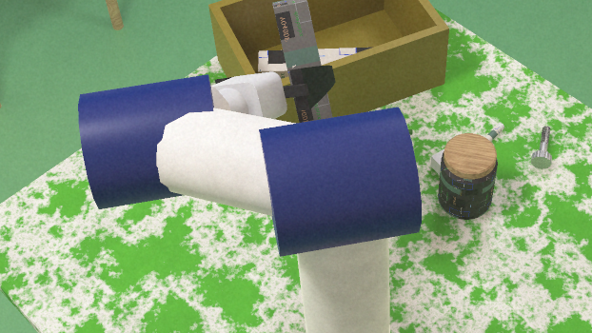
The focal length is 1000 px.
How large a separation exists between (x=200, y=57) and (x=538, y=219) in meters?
1.352

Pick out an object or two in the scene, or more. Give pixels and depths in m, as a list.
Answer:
- jar (467, 176): 1.296 m
- bolt (542, 154): 1.401 m

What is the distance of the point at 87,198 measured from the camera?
143.6 cm

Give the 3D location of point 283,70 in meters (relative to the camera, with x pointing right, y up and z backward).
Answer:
(-0.019, 0.145, -1.512)

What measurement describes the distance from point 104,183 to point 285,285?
0.489 metres

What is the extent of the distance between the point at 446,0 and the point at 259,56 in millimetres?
1208

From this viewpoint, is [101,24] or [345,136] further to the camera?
[101,24]

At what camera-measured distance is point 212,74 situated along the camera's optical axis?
156.9 cm

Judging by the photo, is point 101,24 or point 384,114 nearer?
point 384,114

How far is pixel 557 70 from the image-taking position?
244.4 cm

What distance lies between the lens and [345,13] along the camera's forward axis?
5.263 ft

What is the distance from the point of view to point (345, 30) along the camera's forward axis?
1608 millimetres

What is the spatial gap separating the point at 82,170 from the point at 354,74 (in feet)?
1.378

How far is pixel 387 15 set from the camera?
162.4cm

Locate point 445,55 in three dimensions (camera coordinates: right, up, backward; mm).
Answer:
(224, 165, -1479)

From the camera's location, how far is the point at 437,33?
1.433 meters

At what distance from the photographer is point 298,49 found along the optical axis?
1.093 meters

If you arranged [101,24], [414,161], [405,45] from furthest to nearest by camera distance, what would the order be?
[101,24]
[405,45]
[414,161]
